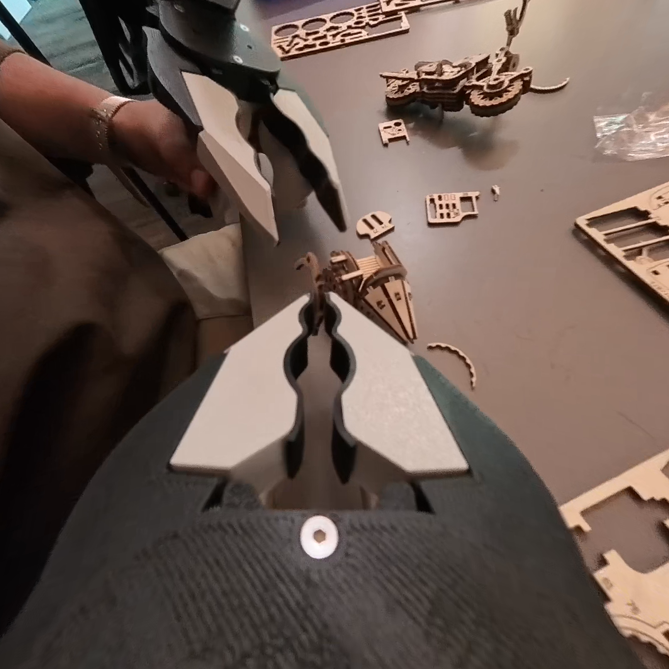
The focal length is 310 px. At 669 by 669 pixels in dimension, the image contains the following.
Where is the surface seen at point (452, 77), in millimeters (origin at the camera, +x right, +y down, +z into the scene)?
(90, -200, 237)

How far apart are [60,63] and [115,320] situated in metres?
3.725

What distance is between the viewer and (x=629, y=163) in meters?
0.227

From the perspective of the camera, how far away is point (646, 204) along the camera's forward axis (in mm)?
205

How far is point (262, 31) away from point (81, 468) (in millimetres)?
542

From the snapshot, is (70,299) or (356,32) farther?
(356,32)

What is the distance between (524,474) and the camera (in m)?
0.066

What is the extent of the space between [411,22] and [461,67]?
187mm

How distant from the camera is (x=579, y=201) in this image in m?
0.218

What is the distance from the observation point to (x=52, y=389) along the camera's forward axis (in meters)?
0.164

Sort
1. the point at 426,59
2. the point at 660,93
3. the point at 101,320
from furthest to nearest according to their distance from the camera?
the point at 426,59 → the point at 660,93 → the point at 101,320

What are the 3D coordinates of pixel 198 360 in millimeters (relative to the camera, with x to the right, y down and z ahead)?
(-124, 23, 276)

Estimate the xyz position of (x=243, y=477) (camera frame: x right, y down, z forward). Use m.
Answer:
(-0.019, 0.029, 0.064)

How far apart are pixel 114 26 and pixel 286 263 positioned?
1.272 m

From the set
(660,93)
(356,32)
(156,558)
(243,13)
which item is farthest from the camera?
(243,13)

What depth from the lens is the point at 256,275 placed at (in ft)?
0.740

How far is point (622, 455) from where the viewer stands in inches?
6.03

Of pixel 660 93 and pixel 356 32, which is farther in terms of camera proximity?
pixel 356 32

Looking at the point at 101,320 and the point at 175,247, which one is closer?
the point at 101,320

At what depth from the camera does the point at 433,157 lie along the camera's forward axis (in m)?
0.256

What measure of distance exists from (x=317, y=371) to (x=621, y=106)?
321 millimetres

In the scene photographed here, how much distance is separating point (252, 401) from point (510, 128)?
1.009 feet

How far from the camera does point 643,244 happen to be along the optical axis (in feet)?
0.628
